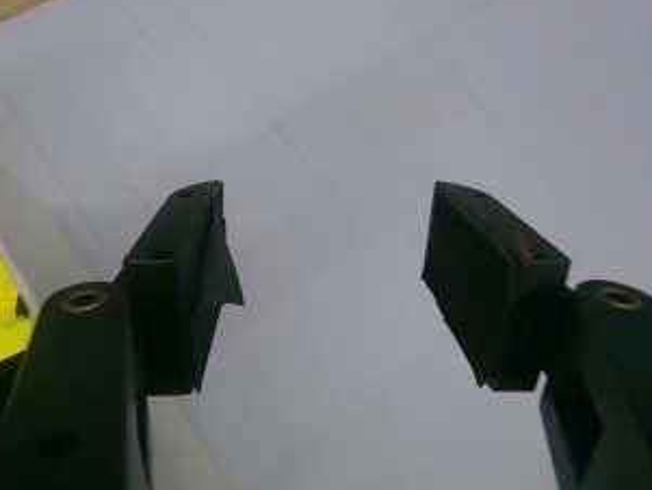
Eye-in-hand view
From the viewpoint, the spot at pixel (527, 92) is farther than the spot at pixel (83, 109) by approximately 51 mm.
A straight line from the spot at pixel (74, 380) to the spot at pixel (425, 443) would be 222 mm long.
The depth at the spot at pixel (74, 380) is 59 mm.
Depth comparison of the spot at pixel (425, 443) and the spot at pixel (566, 176): the farther is the spot at pixel (566, 176).
The estimated depth of the spot at pixel (488, 287) from the camera is 88 mm.
From the viewpoint of this photo, the spot at pixel (429, 443) is 245 mm away.
